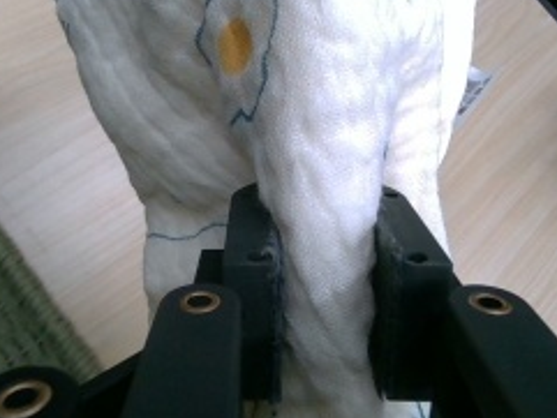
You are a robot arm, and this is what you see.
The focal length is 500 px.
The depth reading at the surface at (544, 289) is 16.1 in.
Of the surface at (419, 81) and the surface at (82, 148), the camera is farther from the surface at (82, 148).
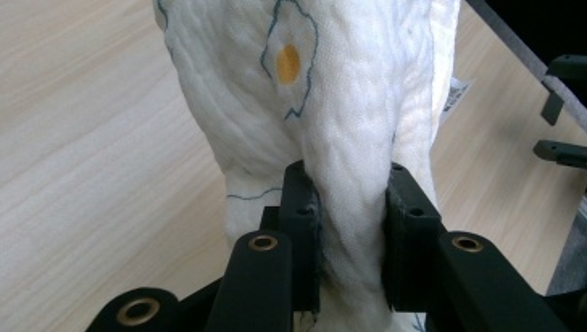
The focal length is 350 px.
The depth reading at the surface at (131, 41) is 10.1 in.
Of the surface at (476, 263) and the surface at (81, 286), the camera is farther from the surface at (81, 286).
